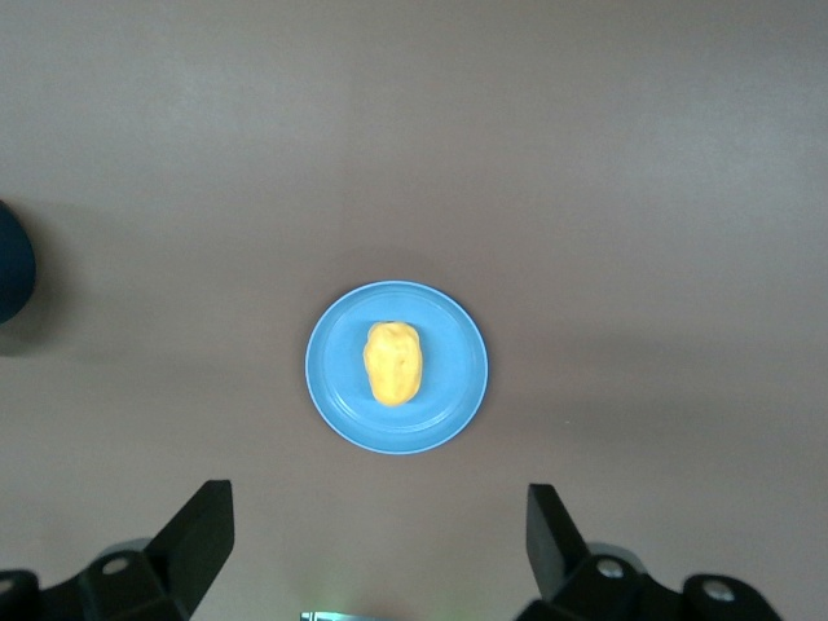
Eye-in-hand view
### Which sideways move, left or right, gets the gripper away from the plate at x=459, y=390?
left

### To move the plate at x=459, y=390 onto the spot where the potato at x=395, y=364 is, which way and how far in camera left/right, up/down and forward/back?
71 millimeters to the left / 35 millimeters up / 55 millimeters back

